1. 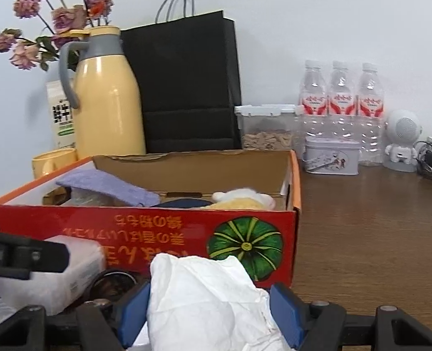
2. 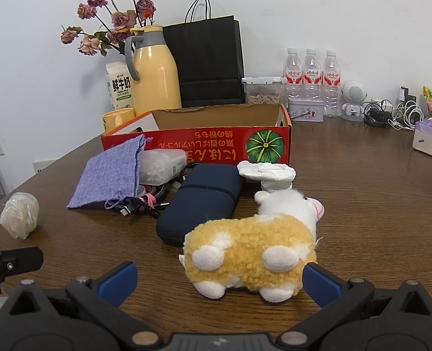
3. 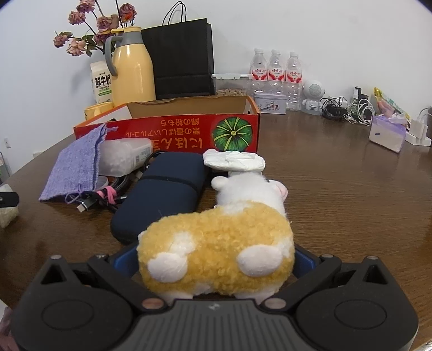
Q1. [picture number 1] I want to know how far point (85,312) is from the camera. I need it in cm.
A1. 8.2 cm

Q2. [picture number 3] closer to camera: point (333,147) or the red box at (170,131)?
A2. the red box at (170,131)

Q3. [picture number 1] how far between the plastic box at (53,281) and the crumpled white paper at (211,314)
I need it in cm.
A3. 14.1 cm

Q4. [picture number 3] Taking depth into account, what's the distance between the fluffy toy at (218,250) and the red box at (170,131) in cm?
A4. 25.4 cm

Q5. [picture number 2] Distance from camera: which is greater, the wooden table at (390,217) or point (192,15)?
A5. point (192,15)

